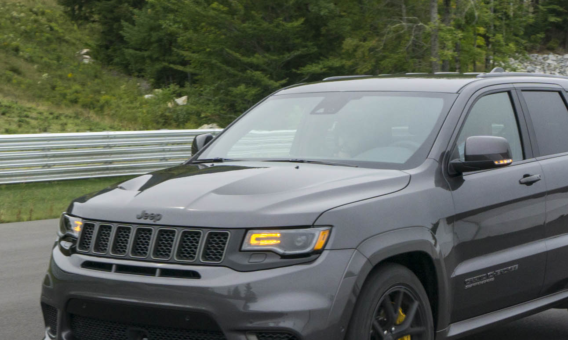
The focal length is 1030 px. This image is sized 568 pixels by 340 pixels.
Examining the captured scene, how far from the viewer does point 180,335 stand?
500cm

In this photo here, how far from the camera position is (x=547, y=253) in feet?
20.9

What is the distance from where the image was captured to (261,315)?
4.81 meters

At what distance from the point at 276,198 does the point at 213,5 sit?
4013 cm

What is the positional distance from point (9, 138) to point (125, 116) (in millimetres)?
25883

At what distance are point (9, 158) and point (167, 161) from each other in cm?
336

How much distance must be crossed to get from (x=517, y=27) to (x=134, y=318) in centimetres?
5274

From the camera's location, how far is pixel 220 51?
4460 centimetres

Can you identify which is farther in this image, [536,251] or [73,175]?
[73,175]

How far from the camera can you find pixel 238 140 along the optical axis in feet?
22.0

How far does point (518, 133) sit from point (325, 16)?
37424 millimetres

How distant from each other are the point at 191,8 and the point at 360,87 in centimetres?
3771

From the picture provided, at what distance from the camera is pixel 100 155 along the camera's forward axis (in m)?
20.1

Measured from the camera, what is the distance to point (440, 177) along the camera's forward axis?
573 centimetres

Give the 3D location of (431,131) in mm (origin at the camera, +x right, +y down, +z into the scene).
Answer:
(867, -224, 6002)

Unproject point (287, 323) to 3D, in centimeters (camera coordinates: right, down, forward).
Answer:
(2, 72, 480)

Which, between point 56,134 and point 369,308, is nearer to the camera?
point 369,308

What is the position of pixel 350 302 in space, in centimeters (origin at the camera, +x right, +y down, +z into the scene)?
(32, 64, 494)

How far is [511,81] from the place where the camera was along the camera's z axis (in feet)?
22.3

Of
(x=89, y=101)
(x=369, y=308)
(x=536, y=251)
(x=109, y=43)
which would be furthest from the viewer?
(x=109, y=43)

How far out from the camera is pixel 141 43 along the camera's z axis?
5711cm

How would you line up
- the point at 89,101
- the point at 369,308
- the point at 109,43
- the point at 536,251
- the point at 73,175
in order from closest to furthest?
the point at 369,308 → the point at 536,251 → the point at 73,175 → the point at 89,101 → the point at 109,43

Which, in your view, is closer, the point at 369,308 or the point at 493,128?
the point at 369,308
